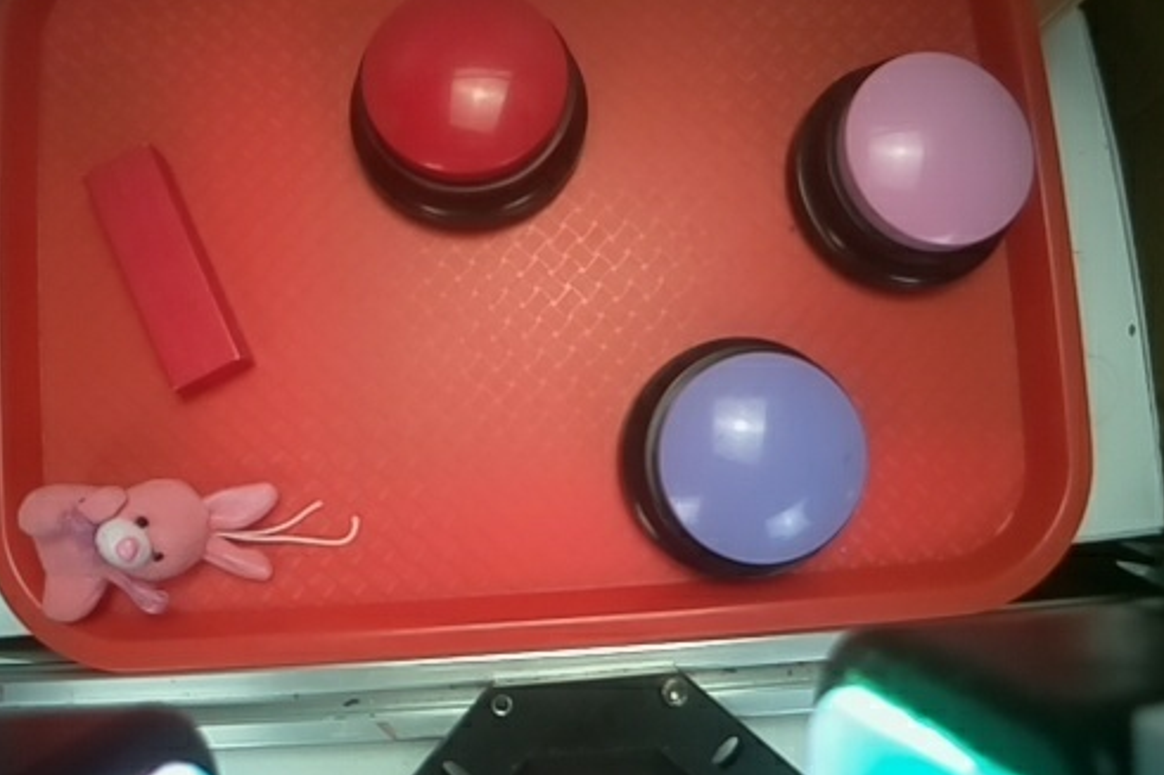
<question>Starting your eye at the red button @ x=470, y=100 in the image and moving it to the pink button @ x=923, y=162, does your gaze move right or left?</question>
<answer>Right</answer>
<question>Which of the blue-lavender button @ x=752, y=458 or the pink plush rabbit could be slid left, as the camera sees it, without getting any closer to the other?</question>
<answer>The pink plush rabbit</answer>
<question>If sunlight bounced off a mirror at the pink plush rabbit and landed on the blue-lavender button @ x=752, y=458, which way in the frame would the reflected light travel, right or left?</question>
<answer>Right</answer>
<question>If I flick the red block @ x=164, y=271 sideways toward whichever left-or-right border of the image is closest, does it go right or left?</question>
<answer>Left</answer>
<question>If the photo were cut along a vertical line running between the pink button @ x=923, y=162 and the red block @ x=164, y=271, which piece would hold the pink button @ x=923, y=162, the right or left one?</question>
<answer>Right</answer>
